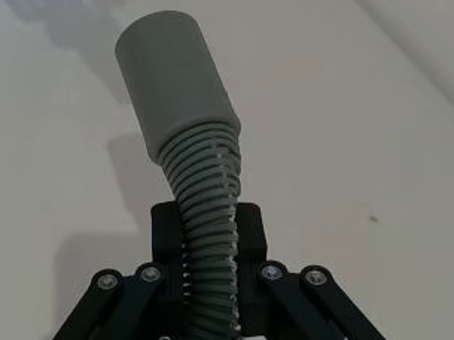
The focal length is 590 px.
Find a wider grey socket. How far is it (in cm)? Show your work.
Location: (173, 85)
Edge pixels: (132, 96), (216, 67)
Size in the image = sqrt((216 - 132)**2 + (96 - 67)**2) = 89 px
Actual size ~ 2.7 cm
Distance from the camera = focal length * actual size / size in the image = 590 * 2.7 / 89 = 17.9 cm
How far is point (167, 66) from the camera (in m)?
0.176
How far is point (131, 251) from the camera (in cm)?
31.8
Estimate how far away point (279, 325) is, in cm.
14.6
